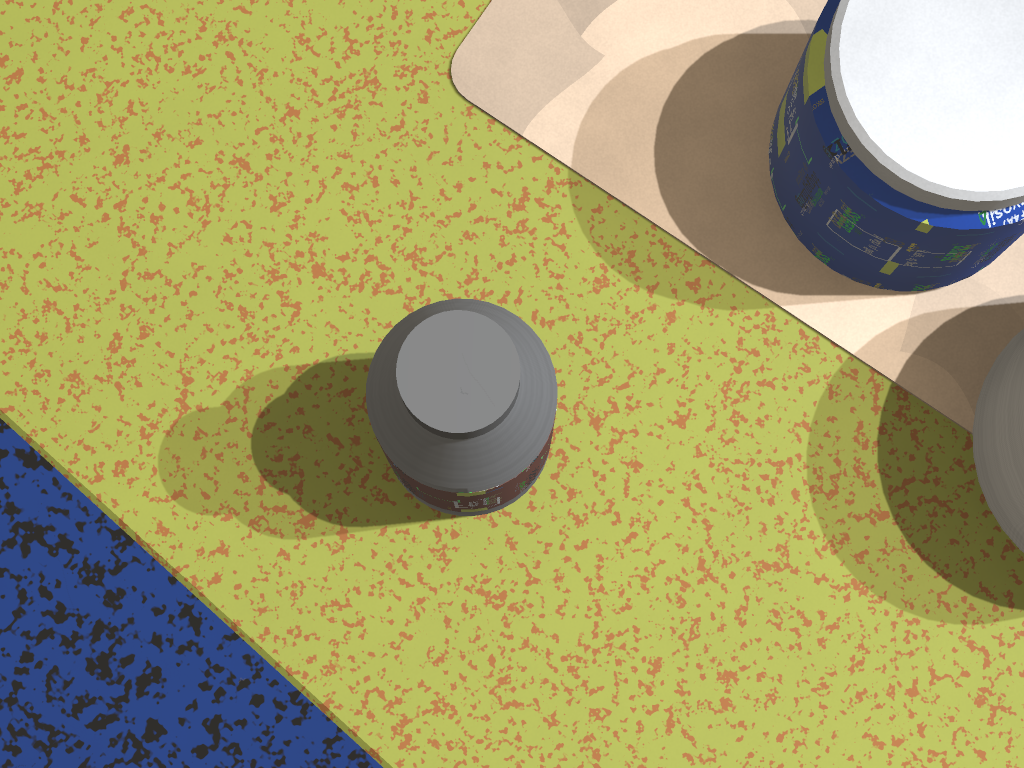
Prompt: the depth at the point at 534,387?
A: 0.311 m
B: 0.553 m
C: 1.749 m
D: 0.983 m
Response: B

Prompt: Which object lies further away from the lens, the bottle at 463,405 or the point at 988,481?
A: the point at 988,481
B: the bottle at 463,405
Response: A

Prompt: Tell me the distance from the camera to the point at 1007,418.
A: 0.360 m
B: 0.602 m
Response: B

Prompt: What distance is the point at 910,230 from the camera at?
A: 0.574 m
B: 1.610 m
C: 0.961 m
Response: A

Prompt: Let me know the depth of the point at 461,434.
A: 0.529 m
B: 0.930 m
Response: A

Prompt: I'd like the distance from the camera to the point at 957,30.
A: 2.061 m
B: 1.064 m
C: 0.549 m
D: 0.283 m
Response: C

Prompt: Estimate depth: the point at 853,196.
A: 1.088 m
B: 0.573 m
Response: B

